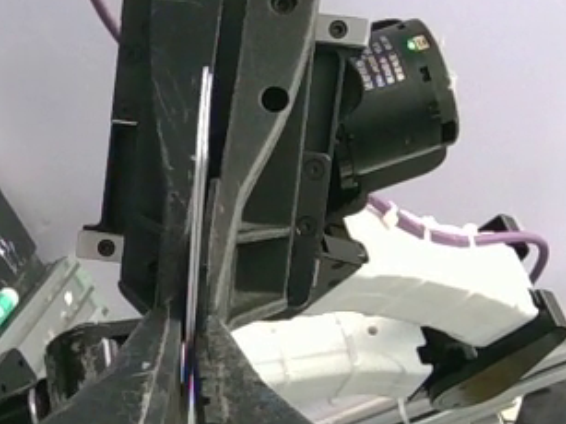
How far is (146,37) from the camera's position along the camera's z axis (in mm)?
245

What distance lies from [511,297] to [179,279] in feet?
1.283

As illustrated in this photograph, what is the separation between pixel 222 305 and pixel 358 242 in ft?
0.755

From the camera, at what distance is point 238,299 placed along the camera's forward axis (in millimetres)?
238

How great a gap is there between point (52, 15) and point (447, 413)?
0.546 metres

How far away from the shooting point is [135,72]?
9.76 inches

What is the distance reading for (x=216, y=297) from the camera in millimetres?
180

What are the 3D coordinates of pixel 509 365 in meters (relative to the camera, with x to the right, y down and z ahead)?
(0.155, 0.107, 0.566)

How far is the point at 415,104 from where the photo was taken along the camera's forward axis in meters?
0.327

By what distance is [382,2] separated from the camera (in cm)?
71.3

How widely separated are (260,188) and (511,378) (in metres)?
0.403

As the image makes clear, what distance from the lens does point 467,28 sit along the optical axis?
71.8cm

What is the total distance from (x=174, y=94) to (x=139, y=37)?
0.034 meters

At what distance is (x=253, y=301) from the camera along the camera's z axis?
0.786ft

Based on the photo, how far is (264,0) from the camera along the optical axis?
0.239 metres

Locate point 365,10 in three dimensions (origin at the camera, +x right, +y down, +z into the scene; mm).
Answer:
(70, -176, 714)

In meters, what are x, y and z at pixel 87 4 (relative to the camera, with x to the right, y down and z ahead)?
(-0.180, -0.190, 0.721)
